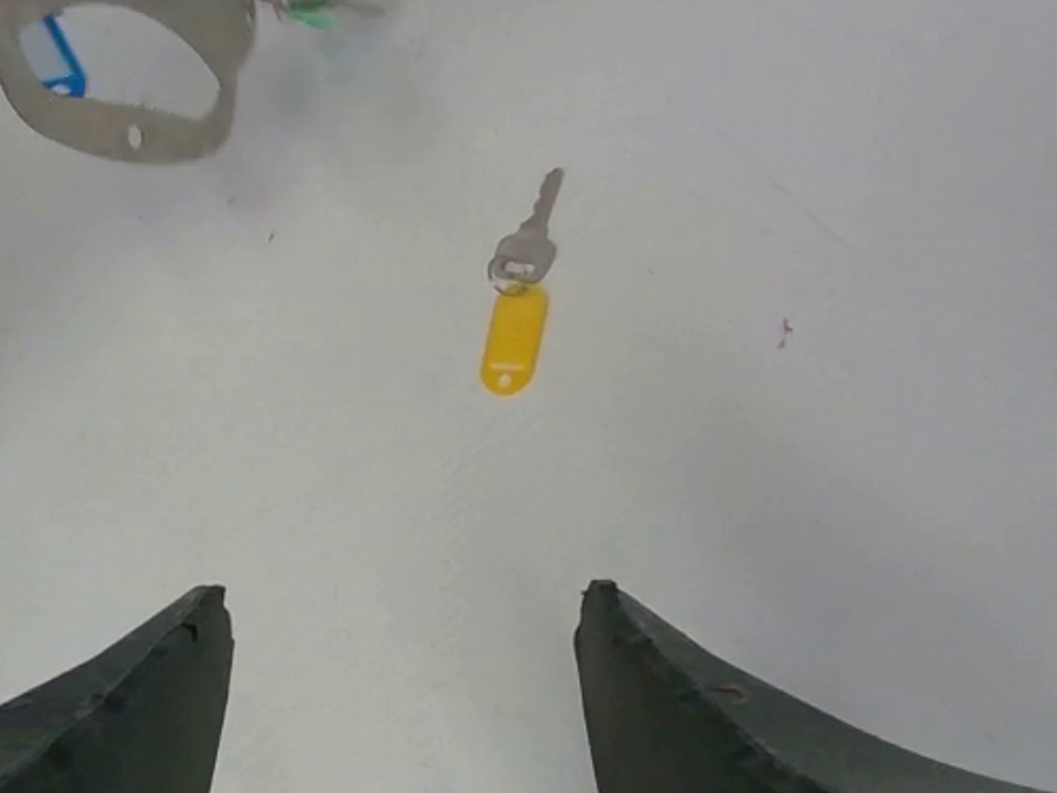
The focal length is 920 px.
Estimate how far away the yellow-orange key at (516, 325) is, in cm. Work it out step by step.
True size: about 4.8 cm
Opposite edges: (503, 396), (525, 285)
Apparent size = sqrt((525 - 503)^2 + (396 - 285)^2) = 113 px
Depth = focal length * true size / apparent size = 920 * 4.8 / 113 = 39.1 cm
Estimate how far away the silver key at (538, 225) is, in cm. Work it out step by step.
True size: about 5.0 cm
Opposite edges: (511, 281), (563, 176)
Apparent size = sqrt((563 - 511)^2 + (281 - 176)^2) = 117 px
Depth = focal length * true size / apparent size = 920 * 5.0 / 117 = 39.3 cm
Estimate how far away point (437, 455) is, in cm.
37.2
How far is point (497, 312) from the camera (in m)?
0.38
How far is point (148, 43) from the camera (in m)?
0.51
